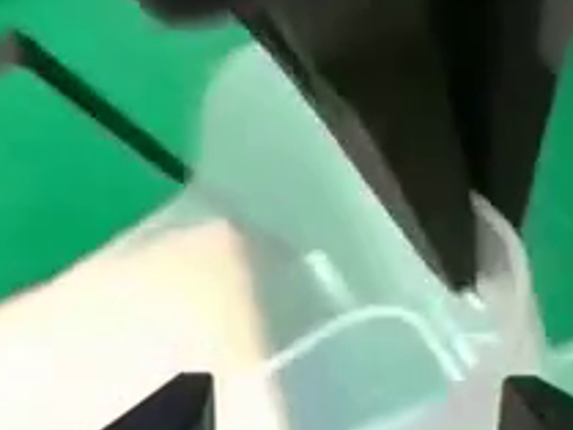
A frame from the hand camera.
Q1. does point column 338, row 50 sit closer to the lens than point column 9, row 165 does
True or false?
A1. true

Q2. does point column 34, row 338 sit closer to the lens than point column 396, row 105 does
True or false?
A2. false

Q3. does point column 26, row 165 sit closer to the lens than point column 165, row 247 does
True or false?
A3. false

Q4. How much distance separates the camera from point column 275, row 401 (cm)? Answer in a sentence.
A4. In this image, the depth of point column 275, row 401 is roughly 33 cm.

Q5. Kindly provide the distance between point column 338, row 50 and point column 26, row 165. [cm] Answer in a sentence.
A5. In the real scene, point column 338, row 50 and point column 26, row 165 are separated by 36 cm, point to point.

